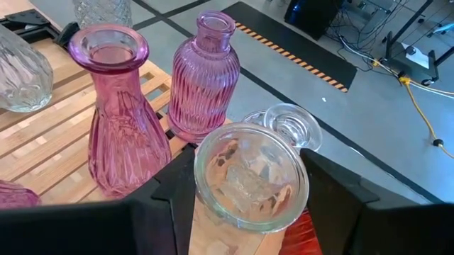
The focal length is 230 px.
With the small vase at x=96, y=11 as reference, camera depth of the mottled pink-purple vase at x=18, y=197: closer.
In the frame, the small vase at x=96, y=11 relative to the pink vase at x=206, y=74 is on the left.
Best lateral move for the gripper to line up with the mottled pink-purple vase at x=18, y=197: left.
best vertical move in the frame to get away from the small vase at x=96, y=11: down
